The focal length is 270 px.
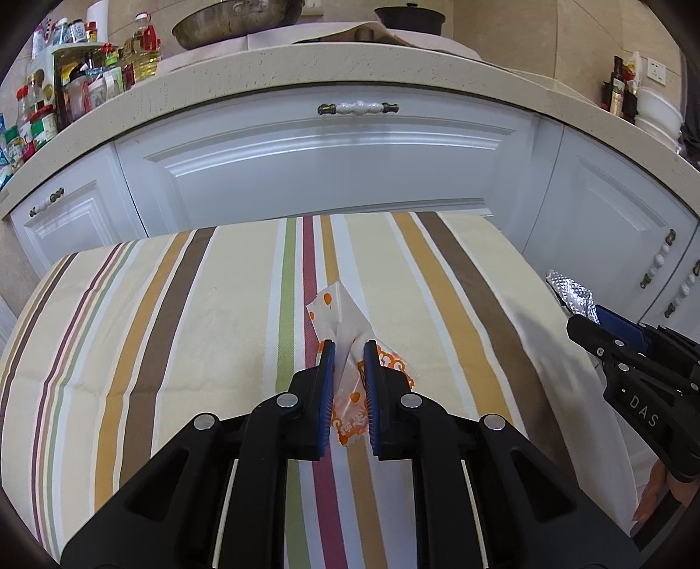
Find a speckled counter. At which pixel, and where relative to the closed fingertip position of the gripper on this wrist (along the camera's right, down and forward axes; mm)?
(306, 66), offset (-58, -318, 136)

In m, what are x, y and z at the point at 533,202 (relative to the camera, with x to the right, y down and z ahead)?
(0.426, -0.186, 0.508)

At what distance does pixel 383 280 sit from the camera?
23.9 centimetres

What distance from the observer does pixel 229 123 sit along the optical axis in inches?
12.08

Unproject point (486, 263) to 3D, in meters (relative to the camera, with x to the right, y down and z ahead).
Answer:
(0.142, -0.020, 0.257)

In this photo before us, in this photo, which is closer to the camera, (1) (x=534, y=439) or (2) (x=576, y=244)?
(1) (x=534, y=439)

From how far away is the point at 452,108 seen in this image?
36.4cm

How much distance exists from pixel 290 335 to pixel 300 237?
5.07 inches

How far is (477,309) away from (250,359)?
0.612ft

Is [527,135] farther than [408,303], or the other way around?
[527,135]

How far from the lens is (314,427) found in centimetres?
6.6

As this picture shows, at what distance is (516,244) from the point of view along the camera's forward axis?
59.8 centimetres

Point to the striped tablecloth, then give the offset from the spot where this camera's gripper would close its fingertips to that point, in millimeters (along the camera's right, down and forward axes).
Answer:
(175,328), offset (-152, 6, 66)

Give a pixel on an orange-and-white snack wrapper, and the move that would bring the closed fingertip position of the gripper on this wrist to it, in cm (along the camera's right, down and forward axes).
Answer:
[339, 313], offset (-0.5, -2.0, -0.6)

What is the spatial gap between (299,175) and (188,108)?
0.689ft

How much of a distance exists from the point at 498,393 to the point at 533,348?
58 mm

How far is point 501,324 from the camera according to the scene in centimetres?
20.1

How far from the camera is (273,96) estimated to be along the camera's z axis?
0.297 metres

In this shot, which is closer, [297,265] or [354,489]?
[354,489]

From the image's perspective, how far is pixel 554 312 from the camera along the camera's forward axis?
0.207m
